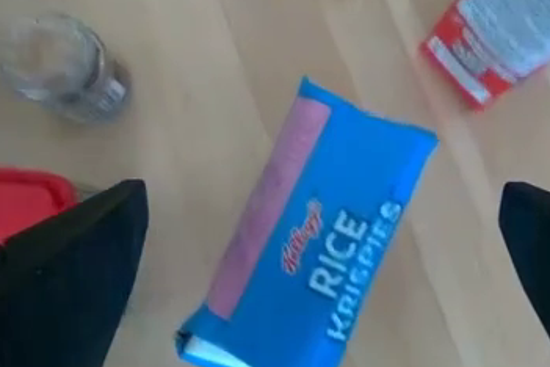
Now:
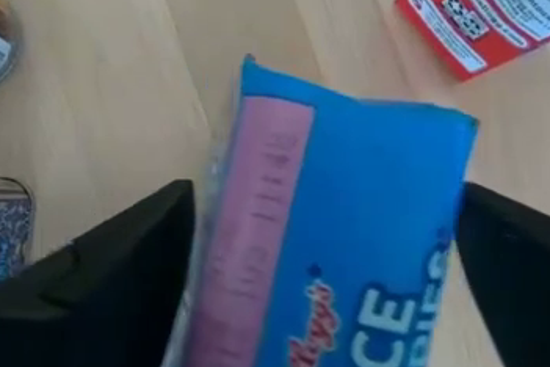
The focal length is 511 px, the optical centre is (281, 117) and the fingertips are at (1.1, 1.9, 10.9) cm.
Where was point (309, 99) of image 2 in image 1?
[331, 103]
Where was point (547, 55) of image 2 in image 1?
[549, 87]
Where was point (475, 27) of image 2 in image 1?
[477, 66]
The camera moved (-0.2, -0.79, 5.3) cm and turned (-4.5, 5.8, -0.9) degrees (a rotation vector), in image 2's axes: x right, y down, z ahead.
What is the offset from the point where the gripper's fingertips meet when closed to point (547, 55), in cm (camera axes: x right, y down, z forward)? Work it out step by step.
In image 1: (549, 87)
Lens distortion: small
With the camera's turn undone = (549, 87) rotated by (4.5, -5.8, 0.9) degrees = (489, 52)
Shift in x = 489 − 547 = -58 px
Pixels from centre = 489 − 281 = 208 px
Depth = (focal length × move right − pixels from centre × move ahead) ÷ shift = (511 × (-0.2) − 208 × 5.3) ÷ (-58) = (-102.2 − 1102.4) ÷ (-58) = -1204.6 ÷ (-58) = 20.8 cm
Right of the camera = (x − centre x) × depth ÷ focal length = (547 − 281) × 20.8 ÷ 511 = 10.8 cm
Down from the camera = (y − centre y) × depth ÷ focal length = (55 − 117) × 20.8 ÷ 511 = -2.5 cm
Offset = (right, down, depth) − fingertips = (10.8, -2.5, 20.8) − (1.1, 1.9, 10.9) = (9.7, -4.4, 9.9) cm
Would the fingertips close on that exact spot? no
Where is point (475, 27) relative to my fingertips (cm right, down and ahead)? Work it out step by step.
In image 1: (477, 66)
Lens distortion: small
With the camera's turn undone = (477, 66) rotated by (4.5, -5.8, 0.9) degrees = (422, 30)
Shift in x = 422 − 475 = -53 px
Pixels from centre = 422 − 281 = 141 px
Depth = (focal length × move right − pixels from centre × move ahead) ÷ shift = (511 × (-0.2) − 141 × 5.3) ÷ (-53) = (-102.2 − 747.3) ÷ (-53) = -849.5 ÷ (-53) = 16.0 cm
Right of the camera = (x − centre x) × depth ÷ focal length = (475 − 281) × 16.0 ÷ 511 = 6.1 cm
Down from the camera = (y − centre y) × depth ÷ focal length = (27 − 117) × 16.0 ÷ 511 = -2.8 cm
Offset = (right, down, depth) − fingertips = (6.1, -2.8, 16.0) − (1.1, 1.9, 10.9) = (5.0, -4.7, 5.1) cm
Would the fingertips close on that exact spot? no
